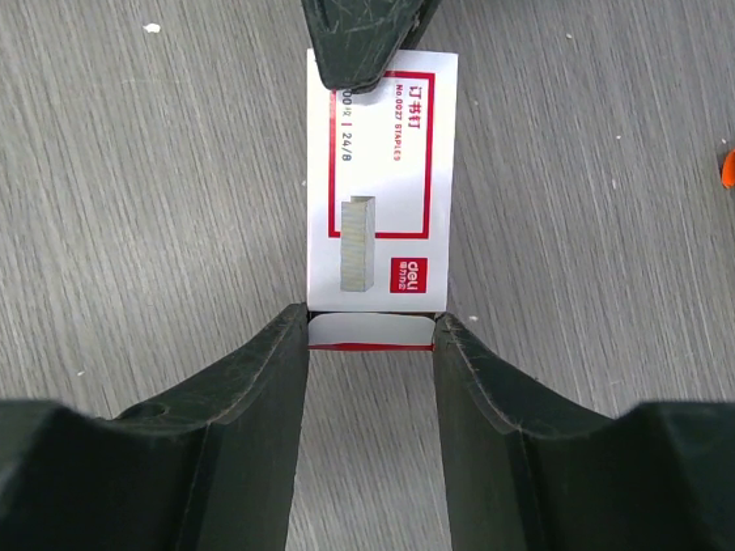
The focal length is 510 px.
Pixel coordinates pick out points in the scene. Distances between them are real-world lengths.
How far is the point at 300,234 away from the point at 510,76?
0.12 meters

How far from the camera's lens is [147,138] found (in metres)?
0.20

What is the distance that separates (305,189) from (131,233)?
6.8 cm

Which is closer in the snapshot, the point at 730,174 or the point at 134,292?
the point at 134,292

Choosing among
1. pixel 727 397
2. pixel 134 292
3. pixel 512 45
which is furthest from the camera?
pixel 727 397

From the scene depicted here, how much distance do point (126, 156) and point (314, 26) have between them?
4.58 inches

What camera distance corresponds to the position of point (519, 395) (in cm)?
8.5

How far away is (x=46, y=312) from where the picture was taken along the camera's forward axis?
192mm

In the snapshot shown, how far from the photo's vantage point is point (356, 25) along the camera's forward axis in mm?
110

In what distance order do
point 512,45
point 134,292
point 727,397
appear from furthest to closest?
point 727,397 > point 512,45 > point 134,292

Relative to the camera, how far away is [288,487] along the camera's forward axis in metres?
0.11

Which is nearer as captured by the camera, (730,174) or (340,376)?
(340,376)

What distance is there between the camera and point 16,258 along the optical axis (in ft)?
0.62

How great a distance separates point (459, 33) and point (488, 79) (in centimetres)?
2.3

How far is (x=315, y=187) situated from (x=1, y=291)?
0.13 meters

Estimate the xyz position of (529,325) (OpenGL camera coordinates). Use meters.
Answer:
(0.071, -0.022, -0.225)

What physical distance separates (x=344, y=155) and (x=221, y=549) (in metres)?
0.10

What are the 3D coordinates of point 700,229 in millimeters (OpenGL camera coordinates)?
(160, 22, -239)

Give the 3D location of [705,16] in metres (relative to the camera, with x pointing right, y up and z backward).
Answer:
(0.162, 0.124, -0.236)

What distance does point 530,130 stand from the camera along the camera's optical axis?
222 mm

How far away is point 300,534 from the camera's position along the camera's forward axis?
0.21 m

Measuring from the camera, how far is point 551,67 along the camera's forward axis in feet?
0.73

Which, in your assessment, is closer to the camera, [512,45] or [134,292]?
[134,292]
